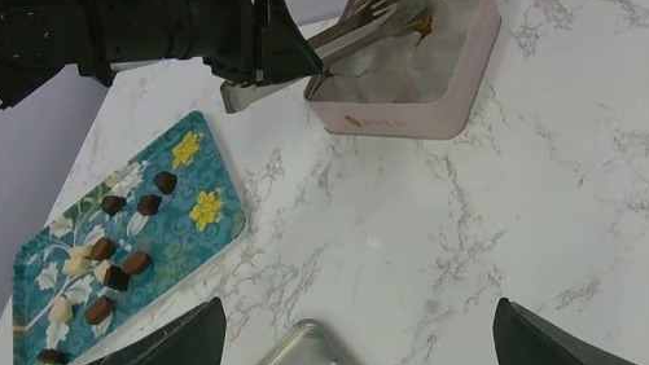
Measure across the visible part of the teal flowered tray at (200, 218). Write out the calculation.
Actual size ≈ 37.4 cm
Edge pixels: (13, 329), (223, 167)
Size in pixels = √((223 − 13)² + (329 − 167)²) = 265 px
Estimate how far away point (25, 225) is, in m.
0.84
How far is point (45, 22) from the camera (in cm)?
31.0
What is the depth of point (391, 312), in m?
0.47
